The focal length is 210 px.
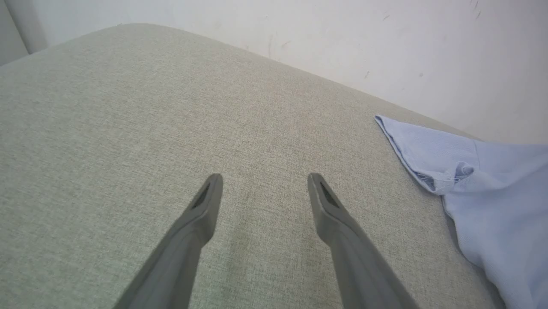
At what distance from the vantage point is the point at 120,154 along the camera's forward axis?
165 mm

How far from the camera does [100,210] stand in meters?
0.137

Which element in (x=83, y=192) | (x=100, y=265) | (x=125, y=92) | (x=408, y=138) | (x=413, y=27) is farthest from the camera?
(x=413, y=27)

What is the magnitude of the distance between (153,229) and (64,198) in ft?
0.214

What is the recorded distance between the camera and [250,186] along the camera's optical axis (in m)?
0.170

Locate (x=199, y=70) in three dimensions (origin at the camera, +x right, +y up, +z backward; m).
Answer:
(-0.098, 0.105, -0.283)

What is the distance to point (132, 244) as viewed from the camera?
0.130m

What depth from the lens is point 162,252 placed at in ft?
0.202

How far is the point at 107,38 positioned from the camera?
11.93 inches

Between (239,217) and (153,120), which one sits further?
(153,120)

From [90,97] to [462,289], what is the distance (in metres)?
0.367

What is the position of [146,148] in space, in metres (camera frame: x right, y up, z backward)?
(-0.103, 0.001, -0.173)

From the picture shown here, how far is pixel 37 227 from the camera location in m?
0.123

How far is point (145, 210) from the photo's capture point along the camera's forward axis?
14.3 centimetres

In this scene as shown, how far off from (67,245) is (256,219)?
0.117m

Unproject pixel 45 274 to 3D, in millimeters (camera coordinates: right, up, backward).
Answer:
(-128, -71, -111)

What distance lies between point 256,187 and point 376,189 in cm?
11.4

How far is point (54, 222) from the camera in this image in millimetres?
127

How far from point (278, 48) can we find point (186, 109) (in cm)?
42.0

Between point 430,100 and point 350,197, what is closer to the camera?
point 350,197

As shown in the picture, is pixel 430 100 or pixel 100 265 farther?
pixel 430 100

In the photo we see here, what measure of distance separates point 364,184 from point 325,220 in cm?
13.7

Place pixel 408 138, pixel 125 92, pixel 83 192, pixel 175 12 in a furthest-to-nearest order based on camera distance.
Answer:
pixel 175 12 → pixel 408 138 → pixel 125 92 → pixel 83 192
